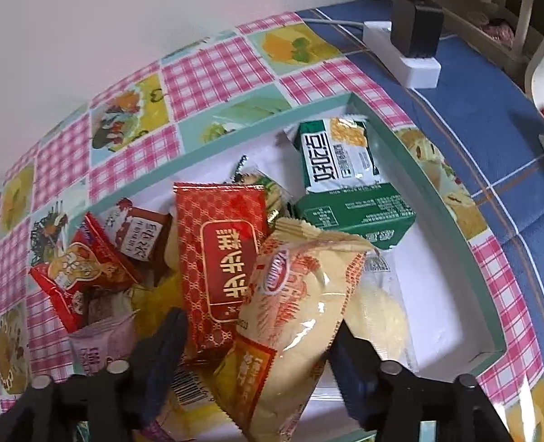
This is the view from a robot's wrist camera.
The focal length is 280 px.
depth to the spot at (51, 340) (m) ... 0.198
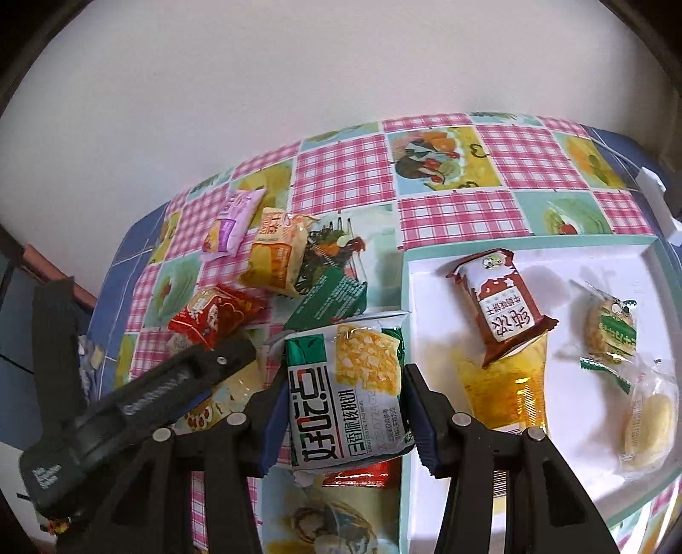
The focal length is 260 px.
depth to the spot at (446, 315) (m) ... 0.184
